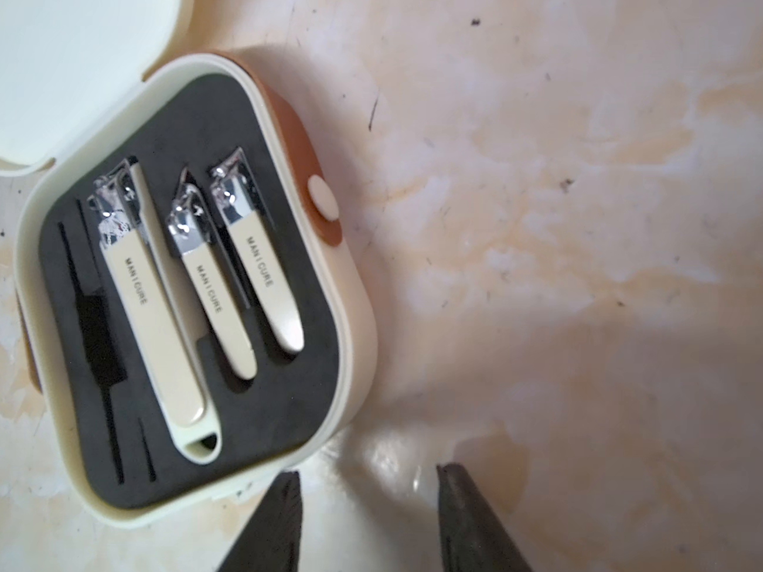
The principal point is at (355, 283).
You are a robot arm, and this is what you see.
<question>The camera defines the axes x right, y down, z forward. What's the position of the cream-handled nail clipper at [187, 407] relative to it in m?</question>
<answer>(-0.049, 0.034, 0.112)</answer>
<question>Taking the point where the gripper's fingers meet when closed as the origin, give the x, y, z location of the lid in m along the camera axes, x right, y down, z forward.</question>
<answer>(-0.129, -0.136, 0.049)</answer>
